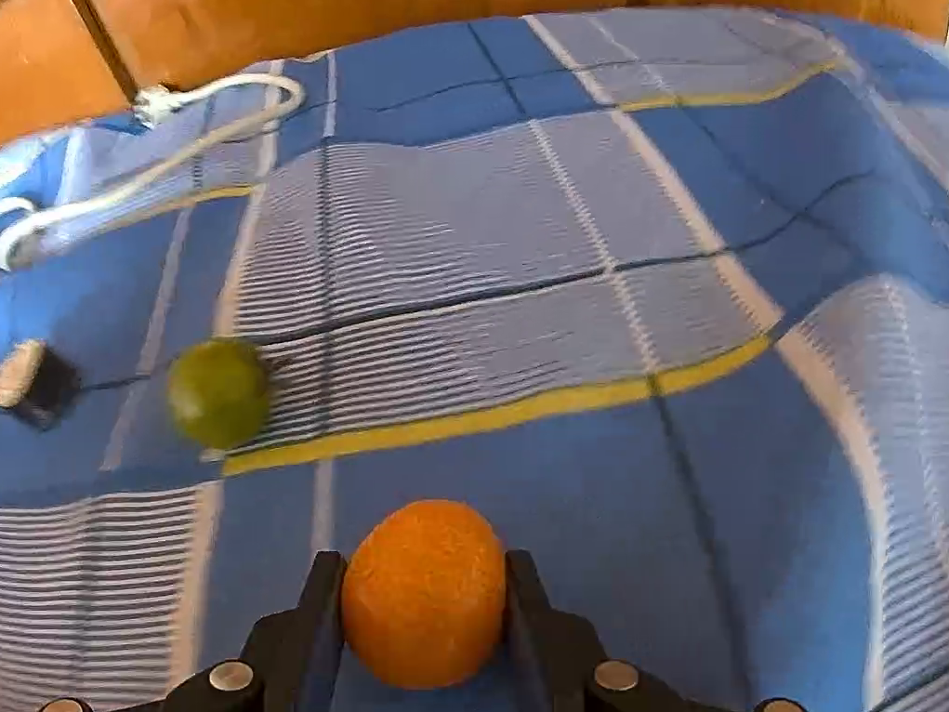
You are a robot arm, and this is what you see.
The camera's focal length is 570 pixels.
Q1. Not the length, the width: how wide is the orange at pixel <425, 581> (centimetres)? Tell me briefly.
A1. About 3.1 cm.

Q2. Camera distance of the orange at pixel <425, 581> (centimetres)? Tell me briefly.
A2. It's roughly 10.1 cm from the lens.

